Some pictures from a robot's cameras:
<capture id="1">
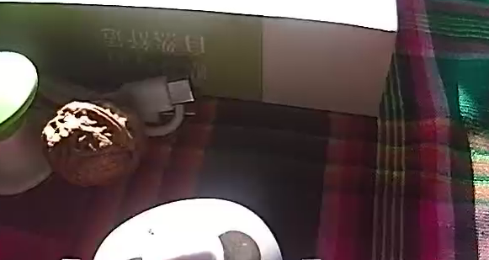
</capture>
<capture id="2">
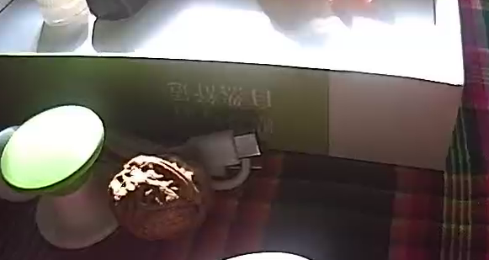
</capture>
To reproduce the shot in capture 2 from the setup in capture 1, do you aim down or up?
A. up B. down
A
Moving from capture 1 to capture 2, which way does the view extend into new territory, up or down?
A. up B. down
A
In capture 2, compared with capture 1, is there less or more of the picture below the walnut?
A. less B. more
A
